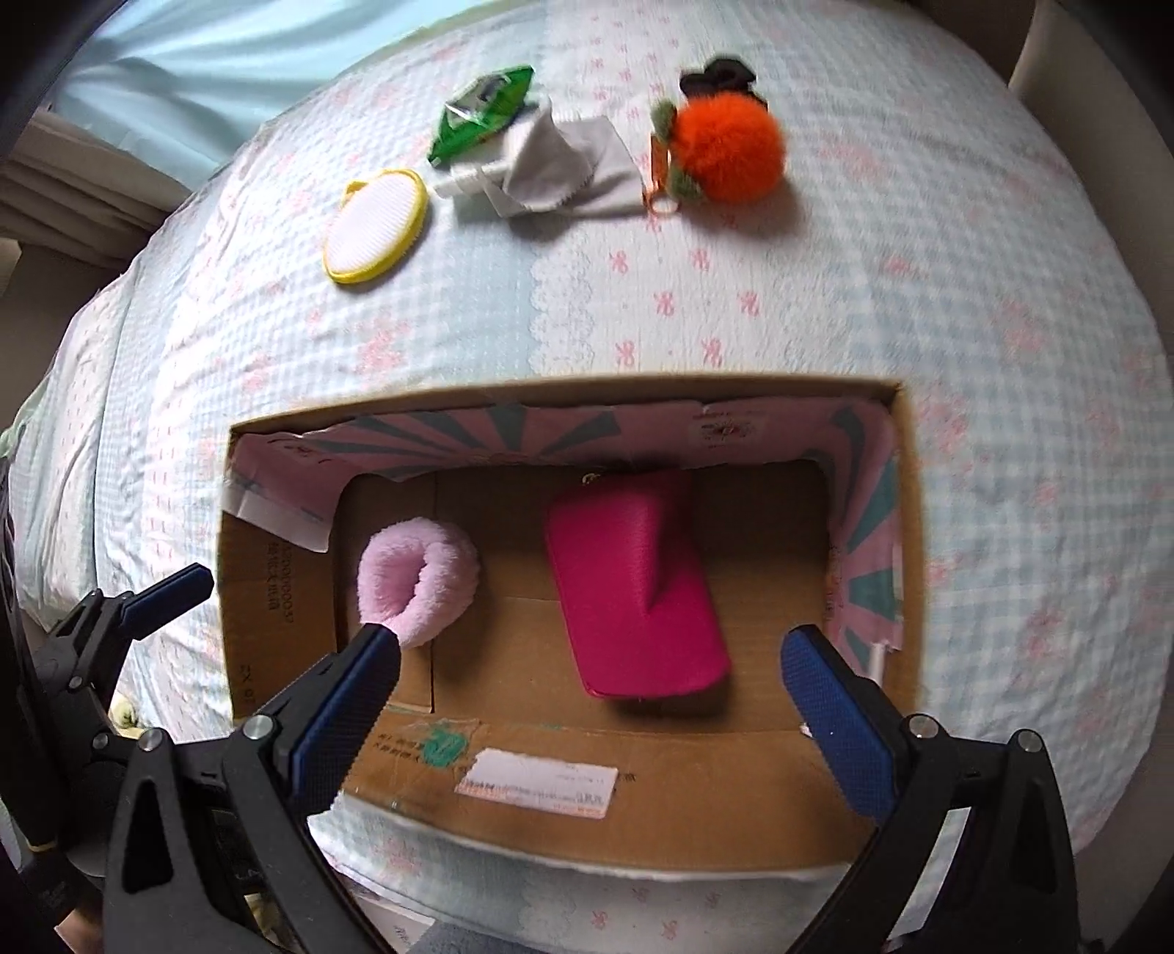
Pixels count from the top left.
Input: How long is the magenta pouch, as best you can tell? Use a full sentence.
Output: The maximum extent of the magenta pouch is roughly 9.7 cm.
Input: Tell me the distance between the camera and the magenta pouch. Use a full sentence.
Output: From the lens, the magenta pouch is about 17.6 cm away.
Input: Say the depth of the orange pompom. Use a full sentence.
Output: The depth of the orange pompom is 17.9 cm.
Input: is the magenta pouch thinner than 14 cm across
(Y/N)
Output: Y.
Input: Give me the depth of the grey cloth. Use a full sentence.
Output: From the look of it, the grey cloth is 22.9 cm from the camera.
Input: Give me the range from the camera to the cardboard box. Use a full sentence.
Output: Seen from the camera, the cardboard box lies at a depth of 15.2 cm.
